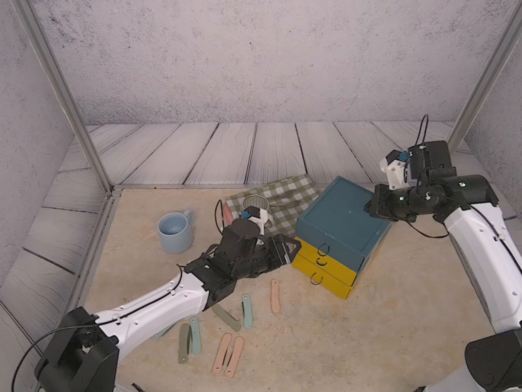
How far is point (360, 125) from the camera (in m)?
1.092
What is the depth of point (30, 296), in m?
0.843
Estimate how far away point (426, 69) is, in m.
0.953
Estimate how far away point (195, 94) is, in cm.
100.9
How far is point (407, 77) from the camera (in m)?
0.972
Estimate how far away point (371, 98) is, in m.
1.021
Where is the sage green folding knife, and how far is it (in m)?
(185, 329), 0.892 m
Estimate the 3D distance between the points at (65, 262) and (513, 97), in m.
1.309
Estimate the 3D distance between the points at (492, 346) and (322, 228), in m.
0.425
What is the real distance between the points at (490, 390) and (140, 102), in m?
1.033
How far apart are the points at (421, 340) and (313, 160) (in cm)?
63.9
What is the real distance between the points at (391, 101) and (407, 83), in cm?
6.5
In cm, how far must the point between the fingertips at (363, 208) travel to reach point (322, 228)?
10.5
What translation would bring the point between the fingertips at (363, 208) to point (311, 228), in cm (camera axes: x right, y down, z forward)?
-11.3, 4.8, 4.1
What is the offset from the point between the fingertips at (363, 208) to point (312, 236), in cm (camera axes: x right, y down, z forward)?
-11.2, 6.7, 3.4
